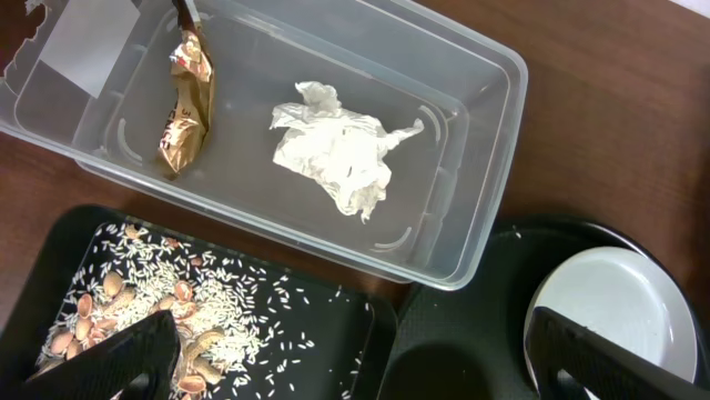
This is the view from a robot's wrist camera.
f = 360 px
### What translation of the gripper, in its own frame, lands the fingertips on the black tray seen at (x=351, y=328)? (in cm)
Move 0.4 centimeters left, 17.5 centimeters down and 17.2 centimeters forward.

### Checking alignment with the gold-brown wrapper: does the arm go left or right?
From what I can see, left.

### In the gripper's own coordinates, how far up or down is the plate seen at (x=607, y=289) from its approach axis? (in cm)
The up/down offset of the plate seen at (x=607, y=289) from the tool axis, in the gripper frame, is 17.5 centimeters down.

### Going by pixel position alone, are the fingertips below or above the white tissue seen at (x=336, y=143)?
In the picture, the fingertips are below the white tissue seen at (x=336, y=143).

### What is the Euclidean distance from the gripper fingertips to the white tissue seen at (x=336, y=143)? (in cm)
approx 21.8 centimeters

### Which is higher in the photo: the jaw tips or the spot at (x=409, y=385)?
In the photo, the jaw tips appear higher than the spot at (x=409, y=385).

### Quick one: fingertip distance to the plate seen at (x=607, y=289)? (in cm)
Around 38.7 centimeters, I'd say.

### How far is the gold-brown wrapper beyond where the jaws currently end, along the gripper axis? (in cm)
21.3 centimeters along the approach axis.

